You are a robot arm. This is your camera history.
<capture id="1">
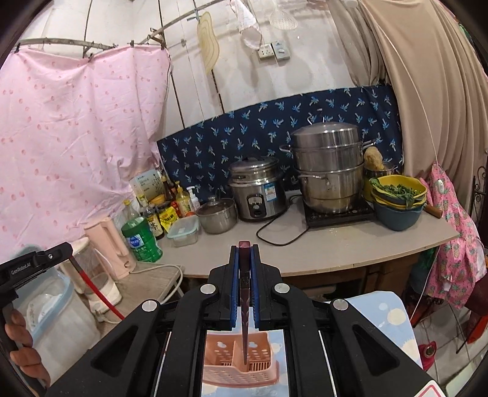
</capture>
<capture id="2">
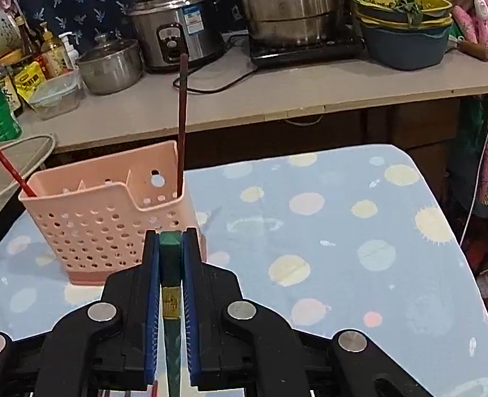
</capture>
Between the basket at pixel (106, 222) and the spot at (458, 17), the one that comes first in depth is the basket at pixel (106, 222).
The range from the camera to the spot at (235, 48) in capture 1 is 85.0 cm.
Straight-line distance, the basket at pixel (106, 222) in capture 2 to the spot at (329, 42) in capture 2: 67.4 cm.
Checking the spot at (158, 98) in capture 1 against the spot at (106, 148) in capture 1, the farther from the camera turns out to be the spot at (158, 98) in capture 1.
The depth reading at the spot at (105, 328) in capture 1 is 35.5 cm.
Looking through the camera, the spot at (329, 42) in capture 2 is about 77.9 cm away.
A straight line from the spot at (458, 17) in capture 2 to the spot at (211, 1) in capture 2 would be 76.7 cm long.
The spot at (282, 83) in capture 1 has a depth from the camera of 90.1 cm.
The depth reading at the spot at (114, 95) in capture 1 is 70.0 cm.
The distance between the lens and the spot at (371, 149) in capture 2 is 55.7 cm.
